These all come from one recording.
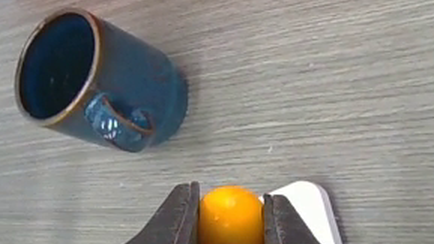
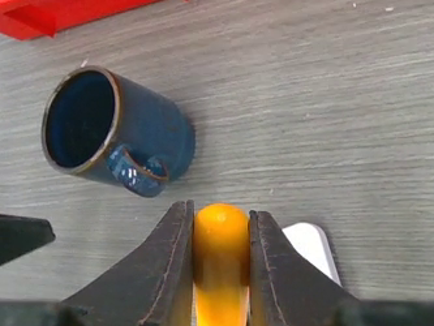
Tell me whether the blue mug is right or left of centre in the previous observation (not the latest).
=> left
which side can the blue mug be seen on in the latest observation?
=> left
